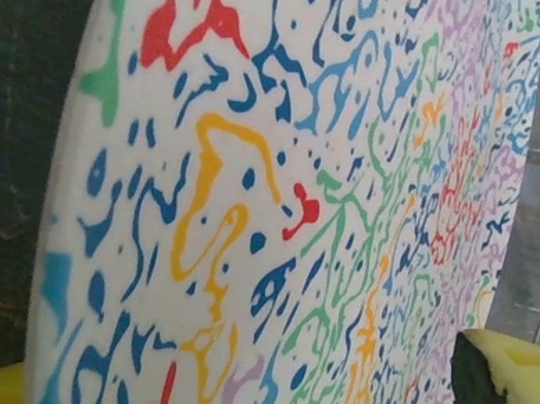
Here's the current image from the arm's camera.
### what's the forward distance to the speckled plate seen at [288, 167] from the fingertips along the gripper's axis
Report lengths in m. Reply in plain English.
Only counting the approach direction, the speckled plate seen at [288, 167] is forward of the fingertip plane by 0.020m.

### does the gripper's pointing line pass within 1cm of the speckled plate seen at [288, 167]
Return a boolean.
false

